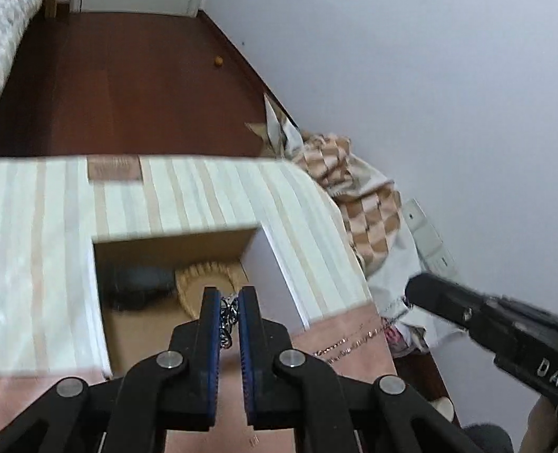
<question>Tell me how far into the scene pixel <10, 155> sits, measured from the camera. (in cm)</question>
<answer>approx. 77.0 centimetres</answer>
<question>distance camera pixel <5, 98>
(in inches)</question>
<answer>approx. 34.3 inches</answer>
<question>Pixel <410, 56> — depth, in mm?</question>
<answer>approx. 845 millimetres</answer>
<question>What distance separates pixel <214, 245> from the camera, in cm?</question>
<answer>approx. 33.7 centimetres</answer>
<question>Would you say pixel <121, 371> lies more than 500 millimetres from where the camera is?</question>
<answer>no</answer>
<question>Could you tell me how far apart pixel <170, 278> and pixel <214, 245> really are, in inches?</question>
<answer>approx. 2.8 inches</answer>
